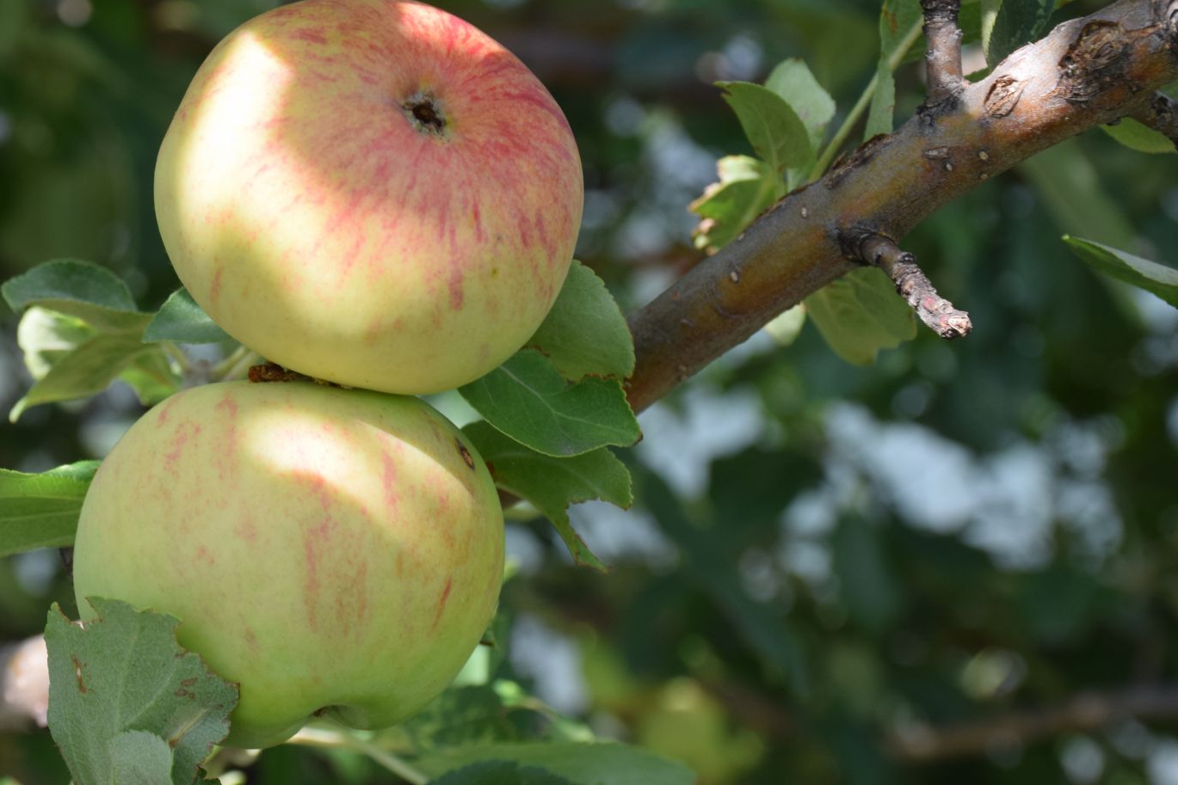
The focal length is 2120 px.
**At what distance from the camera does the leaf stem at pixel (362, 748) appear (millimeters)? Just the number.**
429

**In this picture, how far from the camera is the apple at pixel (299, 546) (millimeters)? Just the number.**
321

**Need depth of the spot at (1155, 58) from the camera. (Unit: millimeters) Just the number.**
316

